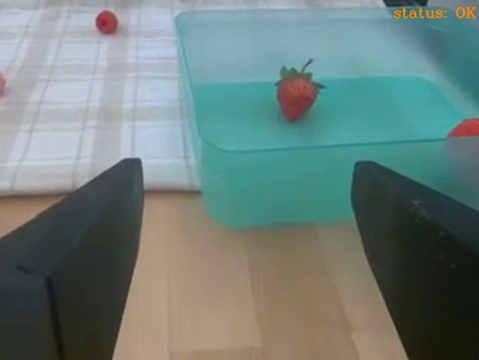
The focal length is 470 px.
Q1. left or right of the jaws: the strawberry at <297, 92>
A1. right

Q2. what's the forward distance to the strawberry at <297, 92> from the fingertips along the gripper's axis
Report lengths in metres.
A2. 0.264

